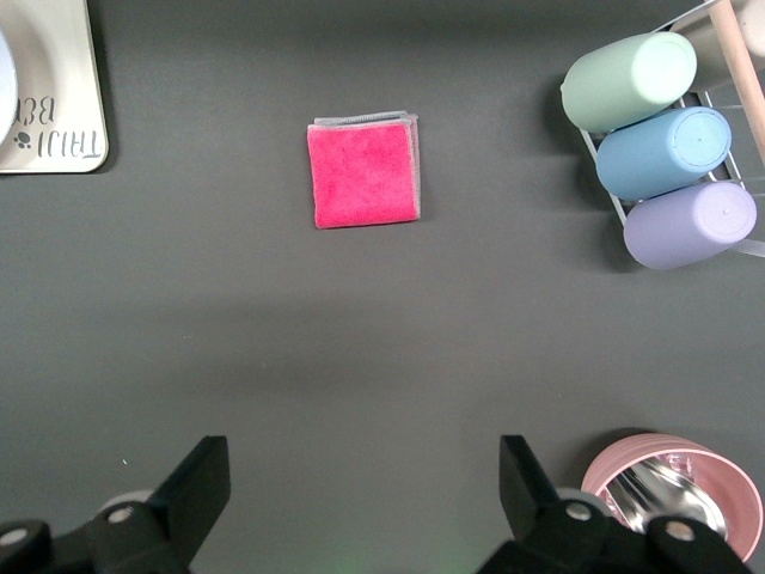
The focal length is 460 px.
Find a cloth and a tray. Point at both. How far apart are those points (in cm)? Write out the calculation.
Cloth: at (363, 172), depth: about 51.8 cm
Tray: at (55, 84), depth: about 53.2 cm
Gap in the image plane: about 37.5 cm
Depth gap = 53.2 - 51.8 = 1.4 cm
Distance = sqrt(gap in the image plane^2 + depth gap^2) = sqrt(37.5^2 + 1.4^2) = 37.5 cm
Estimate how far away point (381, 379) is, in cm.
59.5
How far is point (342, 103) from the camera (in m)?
0.521
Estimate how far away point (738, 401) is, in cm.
57.3
